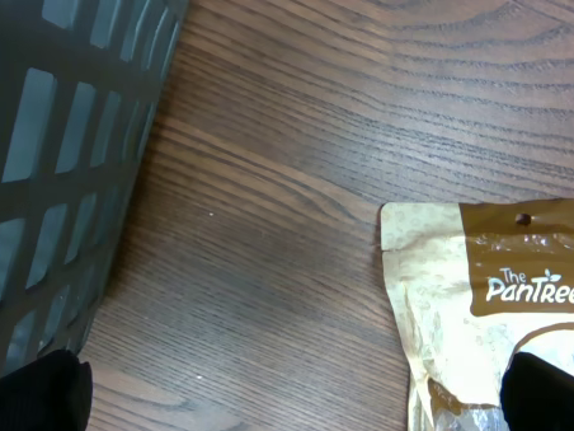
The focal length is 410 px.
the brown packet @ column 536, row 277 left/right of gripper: right
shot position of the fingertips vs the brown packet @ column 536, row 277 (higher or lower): lower
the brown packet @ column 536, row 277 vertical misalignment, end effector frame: down: 0.046 metres
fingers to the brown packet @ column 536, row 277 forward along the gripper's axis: 0.113 metres
